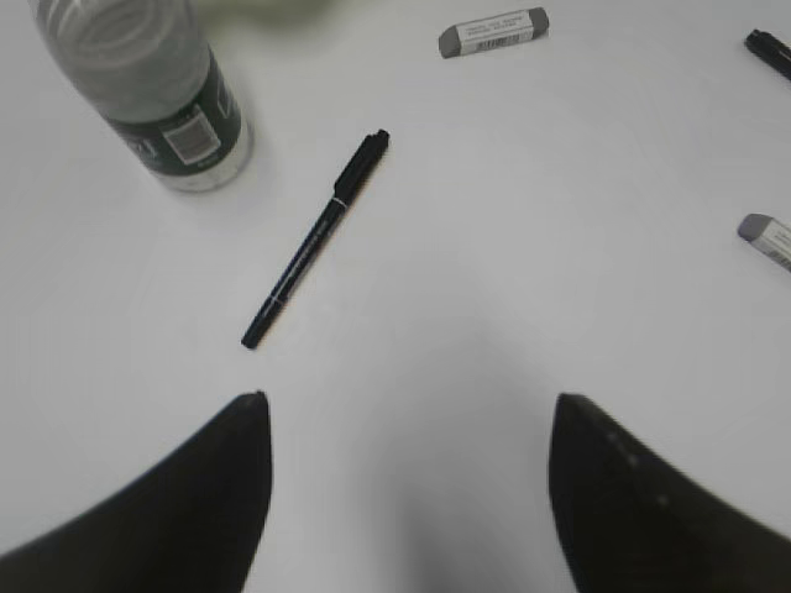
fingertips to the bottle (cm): 20
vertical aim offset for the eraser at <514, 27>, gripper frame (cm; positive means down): -8
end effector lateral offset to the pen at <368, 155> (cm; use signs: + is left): 2
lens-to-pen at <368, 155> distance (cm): 34
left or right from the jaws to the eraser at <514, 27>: right
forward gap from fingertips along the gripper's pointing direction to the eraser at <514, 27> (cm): 29
